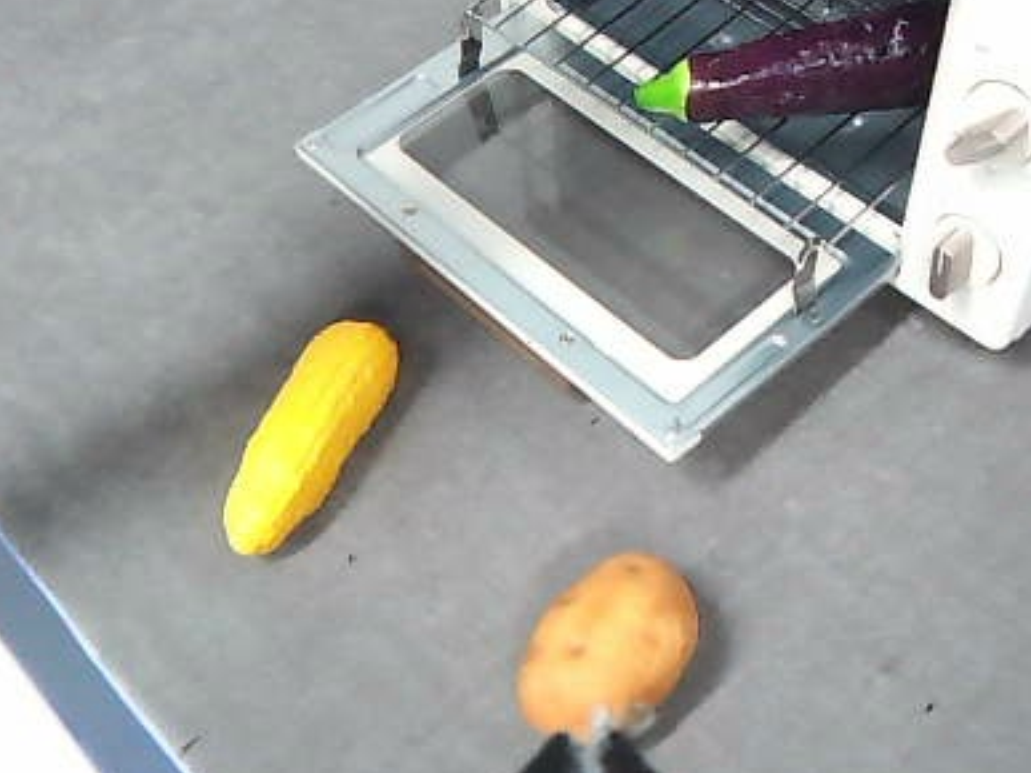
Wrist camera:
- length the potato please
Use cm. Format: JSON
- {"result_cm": 9.0}
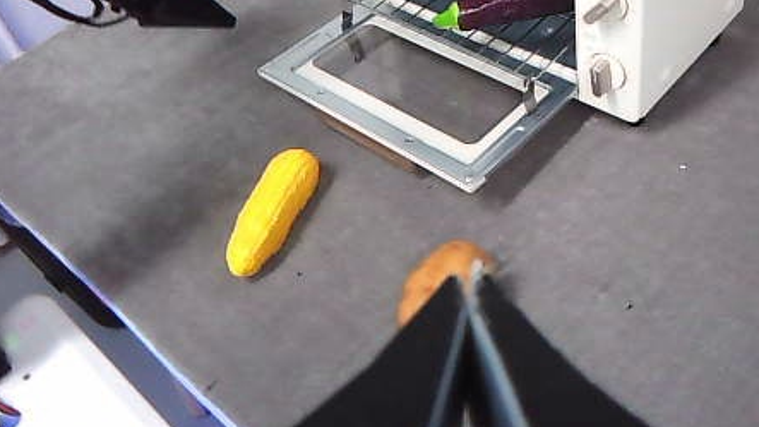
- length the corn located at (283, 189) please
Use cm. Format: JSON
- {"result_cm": 12.8}
